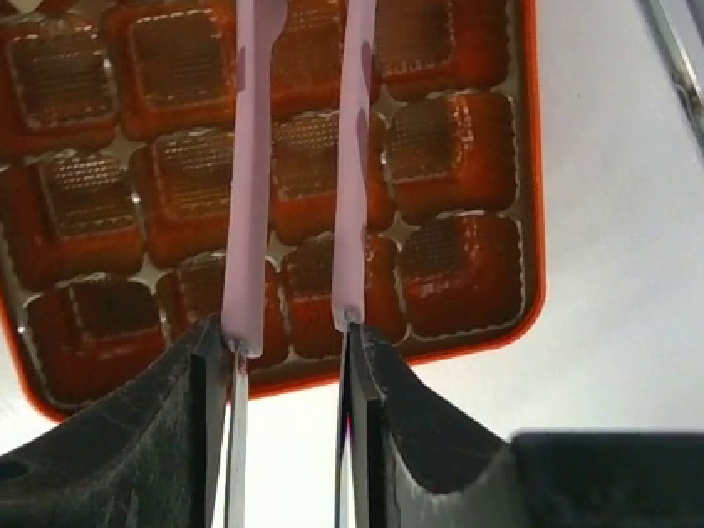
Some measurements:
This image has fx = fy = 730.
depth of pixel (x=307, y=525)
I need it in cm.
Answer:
34.5 centimeters.
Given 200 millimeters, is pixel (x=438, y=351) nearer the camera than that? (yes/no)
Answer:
No.
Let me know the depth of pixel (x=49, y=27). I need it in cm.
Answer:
21.8 centimeters.
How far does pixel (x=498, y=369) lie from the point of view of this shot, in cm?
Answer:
34.0 centimeters.
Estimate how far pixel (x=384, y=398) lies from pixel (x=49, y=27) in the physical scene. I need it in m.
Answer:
0.179 meters.
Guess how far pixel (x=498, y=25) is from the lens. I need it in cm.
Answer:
23.9 centimeters.
